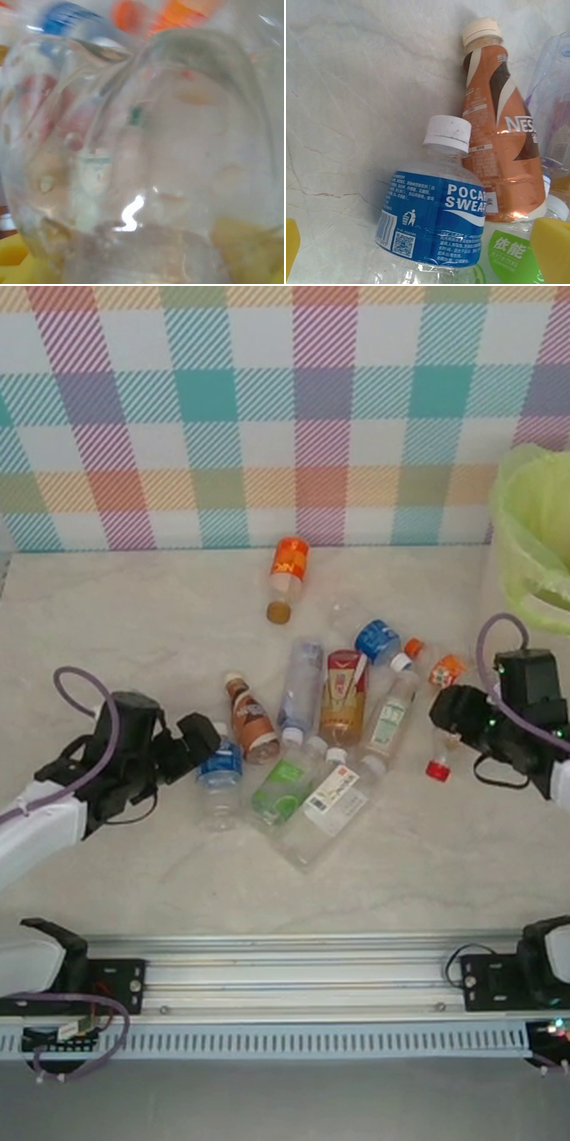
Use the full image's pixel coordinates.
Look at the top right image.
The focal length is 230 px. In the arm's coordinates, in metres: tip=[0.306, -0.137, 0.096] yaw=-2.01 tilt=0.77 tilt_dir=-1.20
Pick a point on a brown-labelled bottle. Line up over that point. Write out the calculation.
Brown-labelled bottle: at (499, 136)
Spot straight below the gripper: (350, 202)
Gap right in the image: about 0.089 m
Gap up in the image: about 0.044 m
Image right, in the arm's axes = (cos(yaw), sin(yaw)) = (cos(-2.01), sin(-2.01)) = (-0.425, -0.905)
Image up, in the arm's axes = (-sin(yaw), cos(yaw)) = (0.905, -0.425)
Move = gap right * image right + gap up * image up = 0.089 * (-0.425, -0.905) + 0.044 * (0.905, -0.425) = (0.002, -0.099) m
Target = tip + move = (0.306, -0.137) + (0.002, -0.099) = (0.308, -0.236) m
Length of the move = sqrt(0.002^2 + (-0.099)^2) = 0.099 m
Lined up before moving (within 0.02 m)? 0.099 >= 0.02, so no
